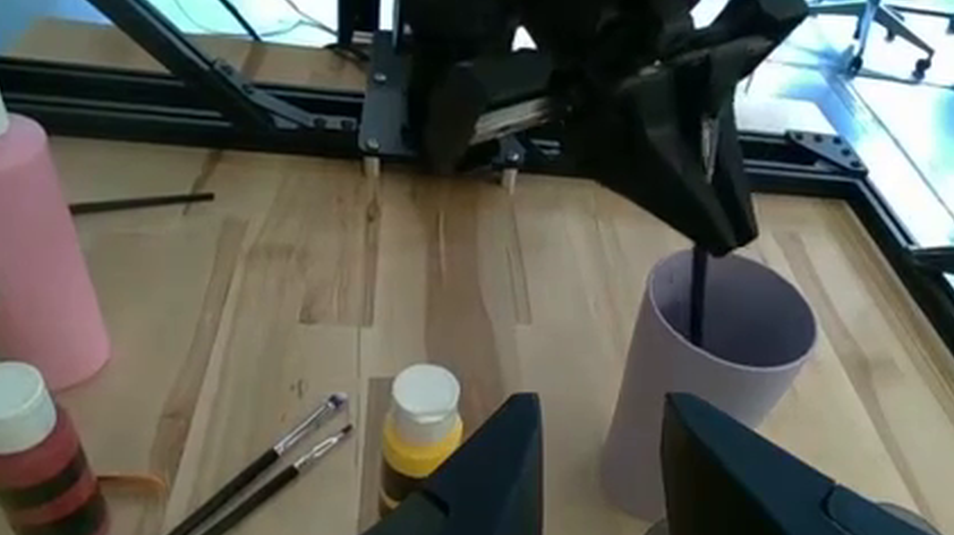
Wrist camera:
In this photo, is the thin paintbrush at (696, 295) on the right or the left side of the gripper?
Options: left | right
right
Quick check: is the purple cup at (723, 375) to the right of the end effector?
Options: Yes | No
Yes
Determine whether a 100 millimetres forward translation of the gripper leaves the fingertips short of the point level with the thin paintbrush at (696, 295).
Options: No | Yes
Yes
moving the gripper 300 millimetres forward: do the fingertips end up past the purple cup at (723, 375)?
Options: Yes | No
Yes
